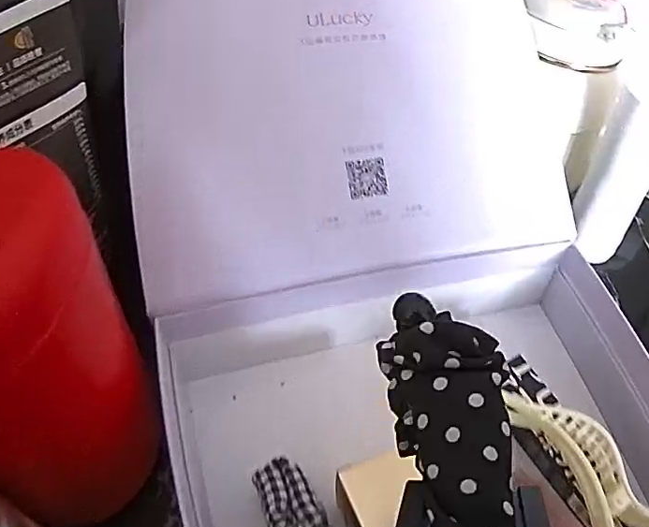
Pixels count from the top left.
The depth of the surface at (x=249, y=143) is 271 mm.
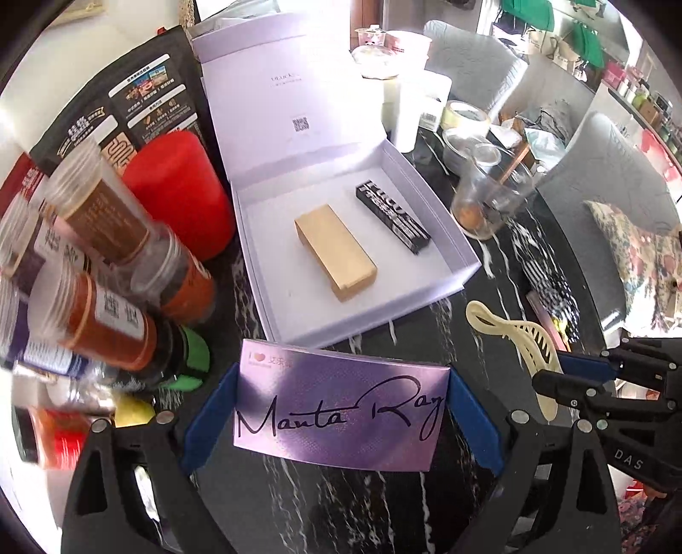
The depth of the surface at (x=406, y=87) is 282 mm.
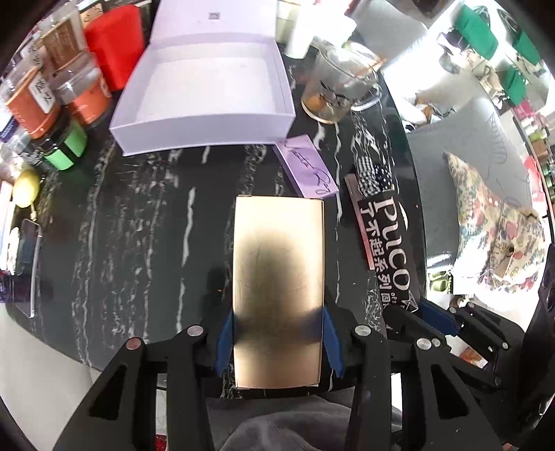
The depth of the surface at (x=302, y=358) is 96 mm.
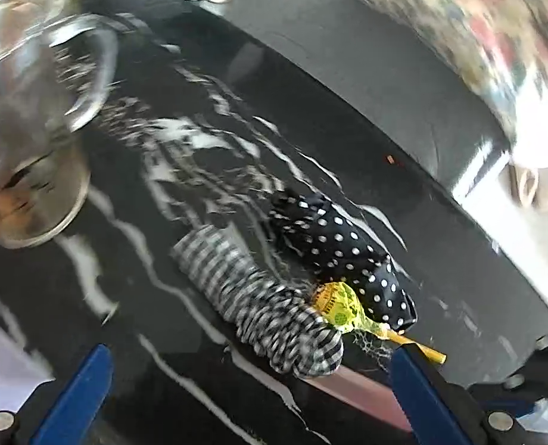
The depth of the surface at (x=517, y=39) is 235 mm.
